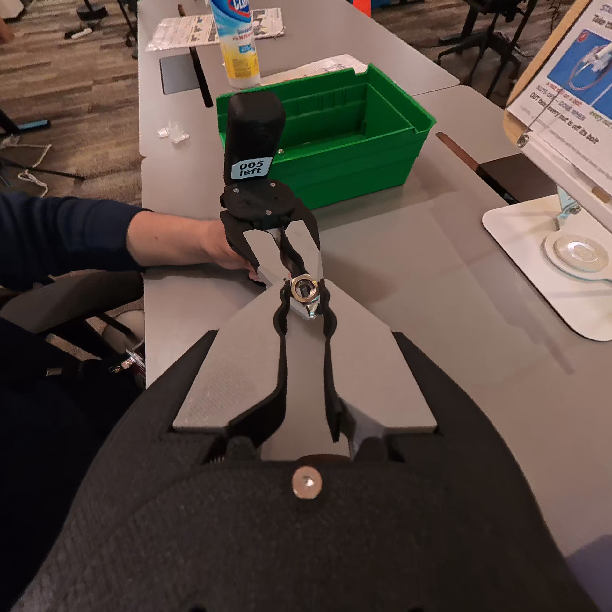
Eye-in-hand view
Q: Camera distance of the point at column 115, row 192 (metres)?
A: 1.689 metres.
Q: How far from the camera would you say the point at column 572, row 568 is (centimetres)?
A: Estimated at 21.2 centimetres.
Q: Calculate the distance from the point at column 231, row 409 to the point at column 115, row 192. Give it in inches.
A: Close to 85.9 inches.
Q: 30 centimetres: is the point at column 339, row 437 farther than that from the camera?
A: no
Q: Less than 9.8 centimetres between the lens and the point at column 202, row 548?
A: yes
